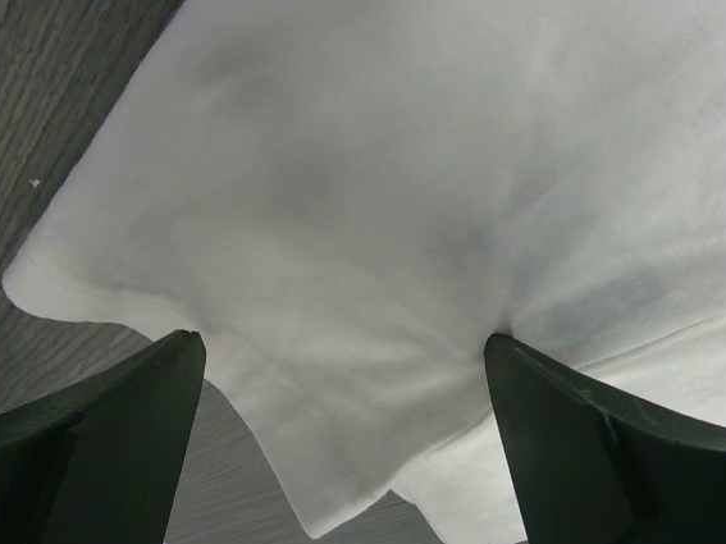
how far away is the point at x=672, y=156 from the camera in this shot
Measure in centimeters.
10 centimeters.
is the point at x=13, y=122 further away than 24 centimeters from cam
No.
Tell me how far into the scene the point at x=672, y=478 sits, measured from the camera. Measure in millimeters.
64 millimeters.
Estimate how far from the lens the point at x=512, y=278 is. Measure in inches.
5 inches.
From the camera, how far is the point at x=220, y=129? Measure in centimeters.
12 centimeters.
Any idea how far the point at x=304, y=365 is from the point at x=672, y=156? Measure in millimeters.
115 millimeters.
